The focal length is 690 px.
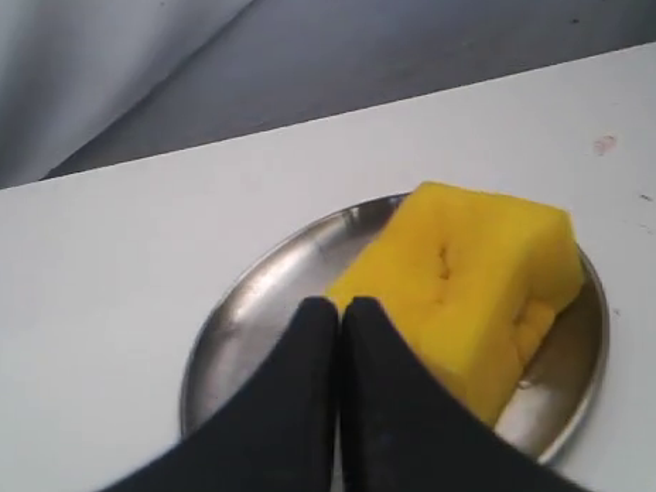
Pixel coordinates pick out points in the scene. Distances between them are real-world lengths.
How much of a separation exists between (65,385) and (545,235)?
348 millimetres

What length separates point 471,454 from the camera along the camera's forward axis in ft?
0.24

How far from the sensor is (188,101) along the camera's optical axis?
3.176ft

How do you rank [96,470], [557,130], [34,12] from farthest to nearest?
[34,12], [557,130], [96,470]

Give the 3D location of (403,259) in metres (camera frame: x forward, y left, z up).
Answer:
(0.403, -0.044, -0.008)

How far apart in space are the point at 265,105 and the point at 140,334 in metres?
0.52

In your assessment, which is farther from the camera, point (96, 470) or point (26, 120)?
point (26, 120)

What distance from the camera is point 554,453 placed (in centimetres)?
34.2

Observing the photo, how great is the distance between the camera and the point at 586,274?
1.341 feet

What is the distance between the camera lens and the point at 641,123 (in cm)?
51.9

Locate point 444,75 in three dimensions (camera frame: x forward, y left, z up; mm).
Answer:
(920, -157, 228)

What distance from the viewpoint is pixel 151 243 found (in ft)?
2.00

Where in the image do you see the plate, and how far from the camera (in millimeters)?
[241,331], 493 millimeters

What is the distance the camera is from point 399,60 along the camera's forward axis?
0.91m

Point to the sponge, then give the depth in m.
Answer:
(472, 267), 0.379 m

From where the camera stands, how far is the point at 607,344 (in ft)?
1.21

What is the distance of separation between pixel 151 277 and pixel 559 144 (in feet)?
1.11

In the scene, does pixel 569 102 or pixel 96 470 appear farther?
pixel 569 102

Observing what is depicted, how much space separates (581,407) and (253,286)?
249mm
